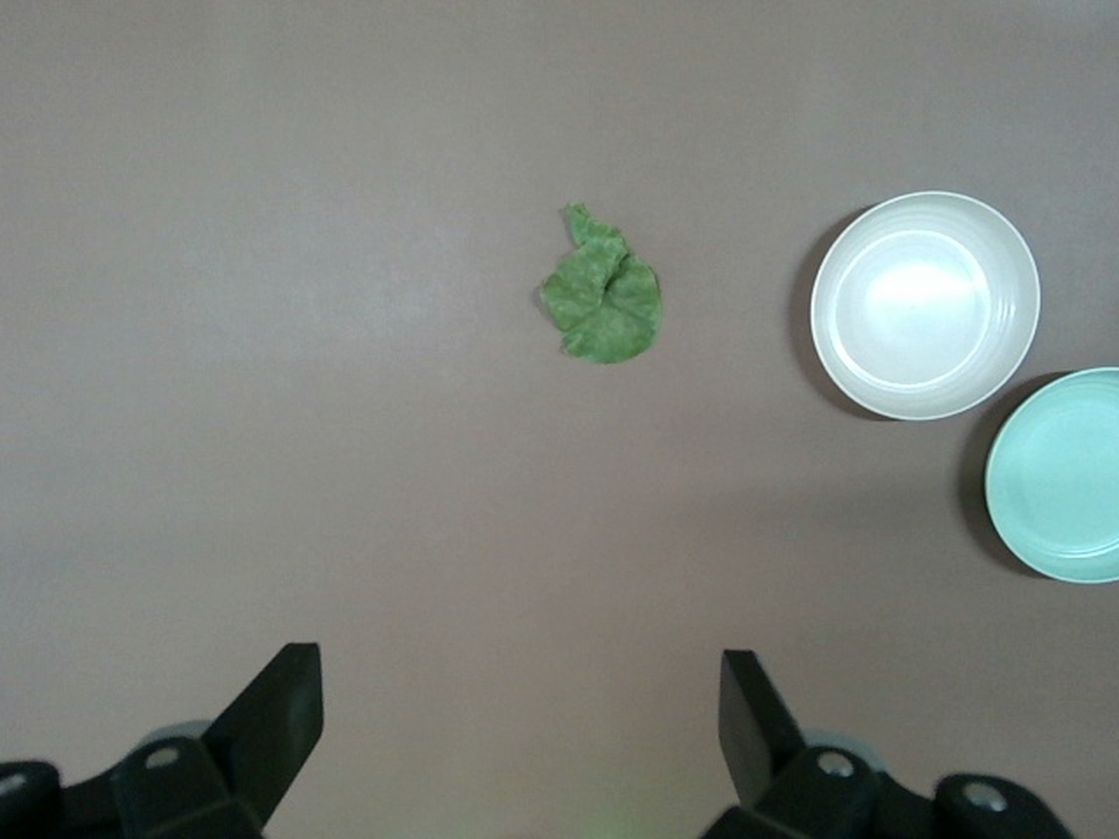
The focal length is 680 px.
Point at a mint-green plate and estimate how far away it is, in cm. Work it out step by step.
Pixel: (1058, 478)
Opposite edges: (1050, 383), (1050, 577)
Apparent span = 577 - 383 = 194 px
True span ≈ 18.1 cm
Depth = focal length × true span / apparent span = 680 × 18.1 / 194 = 63.4 cm
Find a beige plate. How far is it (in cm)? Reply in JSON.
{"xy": [925, 306], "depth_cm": 60.8}
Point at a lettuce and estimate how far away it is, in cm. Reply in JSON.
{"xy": [604, 298], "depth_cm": 61.6}
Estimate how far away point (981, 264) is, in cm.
60.2
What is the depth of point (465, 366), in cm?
63.2
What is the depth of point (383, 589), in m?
0.662
